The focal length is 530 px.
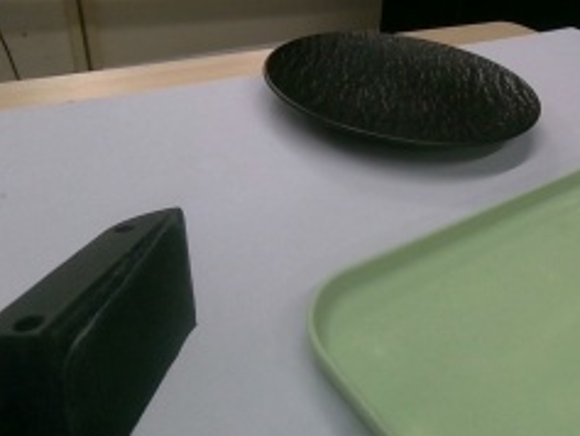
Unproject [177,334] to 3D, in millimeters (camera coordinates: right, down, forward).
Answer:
(-18, 19, 90)

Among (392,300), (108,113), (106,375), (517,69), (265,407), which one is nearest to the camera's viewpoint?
(106,375)

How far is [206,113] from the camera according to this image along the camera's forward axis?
37.7 cm

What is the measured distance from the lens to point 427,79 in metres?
0.433

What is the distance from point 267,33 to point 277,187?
1.556 metres

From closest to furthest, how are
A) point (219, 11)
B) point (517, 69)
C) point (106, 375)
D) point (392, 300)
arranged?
point (106, 375) < point (392, 300) < point (517, 69) < point (219, 11)

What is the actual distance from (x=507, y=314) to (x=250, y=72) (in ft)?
1.149

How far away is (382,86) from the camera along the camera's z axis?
16.40 inches

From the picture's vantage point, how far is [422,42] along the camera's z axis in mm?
469

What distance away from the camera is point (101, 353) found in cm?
7.0

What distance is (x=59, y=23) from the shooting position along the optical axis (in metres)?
1.388

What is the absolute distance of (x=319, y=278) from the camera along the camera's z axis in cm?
24.9

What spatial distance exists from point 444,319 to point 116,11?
145.5cm

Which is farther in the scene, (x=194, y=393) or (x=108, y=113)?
(x=108, y=113)

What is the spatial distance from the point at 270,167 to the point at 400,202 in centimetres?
8.1

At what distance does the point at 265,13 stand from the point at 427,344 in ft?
5.422

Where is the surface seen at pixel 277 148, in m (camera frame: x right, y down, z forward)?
(-0.007, -0.045, 0.343)

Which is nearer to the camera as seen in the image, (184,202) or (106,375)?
(106,375)

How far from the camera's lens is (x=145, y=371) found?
0.081 meters

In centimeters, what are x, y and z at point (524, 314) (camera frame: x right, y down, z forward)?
(10.6, 4.4, 22.8)

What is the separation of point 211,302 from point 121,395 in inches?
6.35

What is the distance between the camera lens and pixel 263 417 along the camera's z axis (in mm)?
191

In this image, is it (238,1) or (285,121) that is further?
(238,1)
